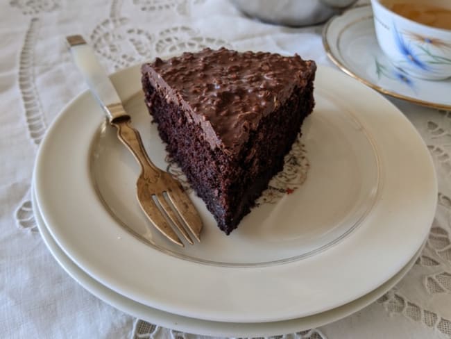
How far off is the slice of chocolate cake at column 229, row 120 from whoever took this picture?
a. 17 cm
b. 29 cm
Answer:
b
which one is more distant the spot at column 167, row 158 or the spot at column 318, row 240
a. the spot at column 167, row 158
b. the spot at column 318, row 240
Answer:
a
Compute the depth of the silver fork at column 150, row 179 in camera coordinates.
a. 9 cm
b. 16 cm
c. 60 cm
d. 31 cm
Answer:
d
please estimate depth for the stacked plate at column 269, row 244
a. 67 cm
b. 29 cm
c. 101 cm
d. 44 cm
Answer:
b
